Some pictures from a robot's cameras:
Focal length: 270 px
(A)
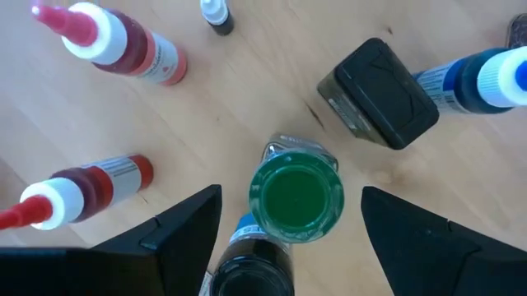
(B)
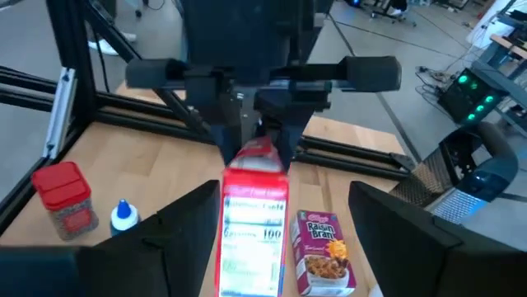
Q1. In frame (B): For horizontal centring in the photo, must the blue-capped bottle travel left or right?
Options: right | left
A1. right

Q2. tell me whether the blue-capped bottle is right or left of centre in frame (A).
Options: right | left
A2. right

